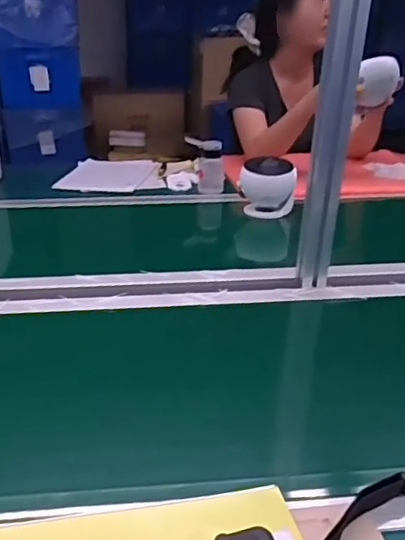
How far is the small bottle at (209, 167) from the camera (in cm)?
134.8
